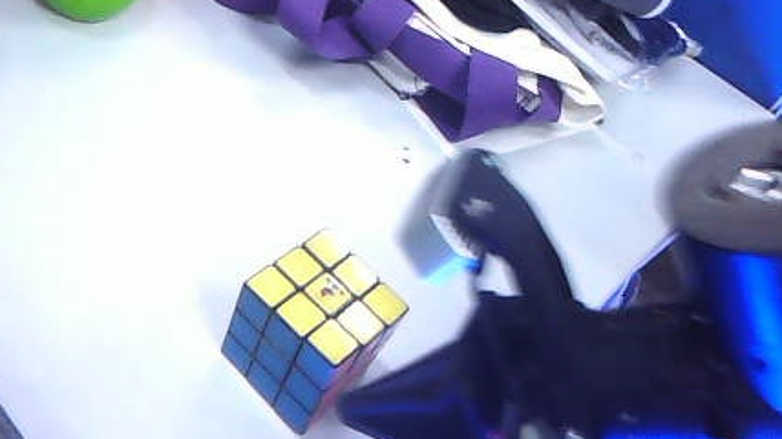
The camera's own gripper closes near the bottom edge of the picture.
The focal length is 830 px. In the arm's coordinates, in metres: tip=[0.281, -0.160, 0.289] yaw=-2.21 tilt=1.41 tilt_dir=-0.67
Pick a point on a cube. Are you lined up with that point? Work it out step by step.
Cube: pixel (311, 326)
Where the gripper would land if lowered straight down: below the picture
Offset right in the picture ~ 0.064 m
Offset up in the picture ~ 0.170 m
Picture right, in the arm's axes = (cos(yaw), sin(yaw)) = (cos(-2.21), sin(-2.21)) = (-0.597, -0.803)
Picture up, in the arm's axes = (-sin(yaw), cos(yaw)) = (0.803, -0.597)
Move = offset right * picture right + offset up * picture up = 0.064 * (-0.597, -0.803) + 0.170 * (0.803, -0.597) = (0.098, -0.153) m
Target = tip + move = (0.281, -0.160) + (0.098, -0.153) = (0.379, -0.313) m
Distance to move = sqrt(0.098**2 + (-0.153)**2) = 0.182 m
Lined up (within 0.02 m)? 0.182 >= 0.02, so no
